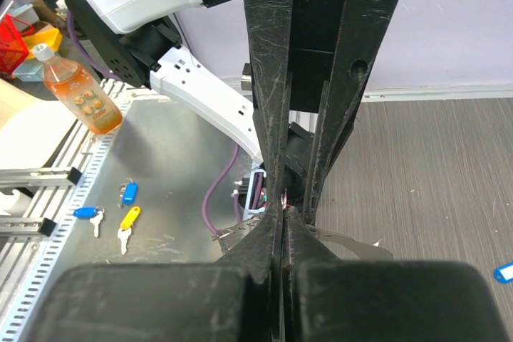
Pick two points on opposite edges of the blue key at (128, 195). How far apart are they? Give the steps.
Physical size ≈ 4.6 cm
Endpoints: (127, 204), (132, 182)
Size in the image = √((132 − 127)² + (204 − 182)²) = 23 px
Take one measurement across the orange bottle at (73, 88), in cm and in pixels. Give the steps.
Physical size ≈ 7.5 cm
Endpoints: (61, 101), (88, 73)
Size in the image = √((88 − 61)² + (101 − 73)²) = 39 px
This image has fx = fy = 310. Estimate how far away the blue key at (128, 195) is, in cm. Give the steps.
Distance = focal length × physical size / size in the image = 310 × 4.6 / 23 = 62.0 cm
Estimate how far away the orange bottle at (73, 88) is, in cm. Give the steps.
Distance = focal length × physical size / size in the image = 310 × 7.5 / 39 = 59.6 cm
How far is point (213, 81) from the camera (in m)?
0.430
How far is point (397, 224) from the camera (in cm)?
50.8
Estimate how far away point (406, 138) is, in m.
0.598
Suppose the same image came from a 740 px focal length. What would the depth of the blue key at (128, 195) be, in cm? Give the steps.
Distance = focal length × physical size / size in the image = 740 × 4.6 / 23 = 148.0 cm
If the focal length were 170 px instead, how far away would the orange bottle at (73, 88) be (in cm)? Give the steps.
Distance = focal length × physical size / size in the image = 170 × 7.5 / 39 = 32.7 cm
